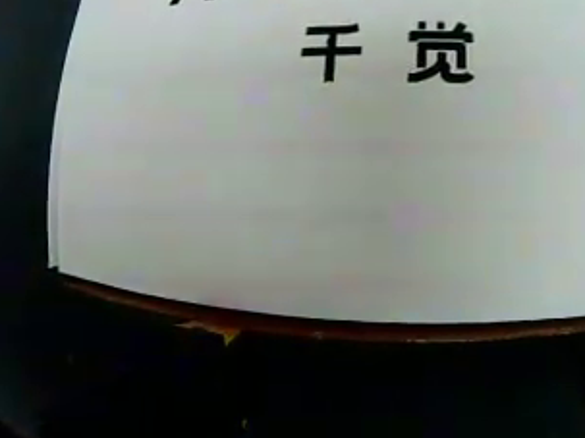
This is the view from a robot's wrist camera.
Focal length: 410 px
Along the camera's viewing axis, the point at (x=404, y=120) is 0.07 m out.
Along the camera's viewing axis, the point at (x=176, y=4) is 0.09 m out.
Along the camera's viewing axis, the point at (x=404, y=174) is 0.07 m out.
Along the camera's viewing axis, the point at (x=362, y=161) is 0.08 m out.
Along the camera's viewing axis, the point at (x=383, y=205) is 0.08 m out.
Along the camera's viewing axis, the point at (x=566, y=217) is 0.07 m out.
